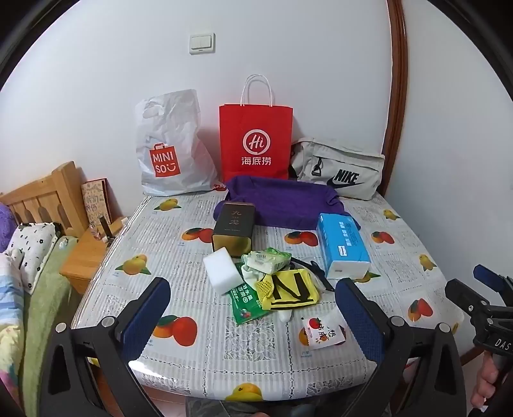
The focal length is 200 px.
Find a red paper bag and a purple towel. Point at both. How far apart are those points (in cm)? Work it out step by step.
Red paper bag: pixel (256, 141), depth ≈ 58.4 cm
Purple towel: pixel (281, 205), depth ≈ 57.8 cm
Difference across the image ≈ 21.7 cm
Depth difference = 58.4 − 57.8 = 0.6 cm
Total distance = √(difference across the image² + depth difference²) = √(21.7² + 0.6²) = 21.7 cm
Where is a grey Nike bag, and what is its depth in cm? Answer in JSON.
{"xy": [340, 170], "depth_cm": 59.9}
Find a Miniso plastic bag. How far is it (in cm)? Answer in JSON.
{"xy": [170, 151], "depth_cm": 48.8}
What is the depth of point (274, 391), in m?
0.200
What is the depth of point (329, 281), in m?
0.363
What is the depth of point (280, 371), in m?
0.225
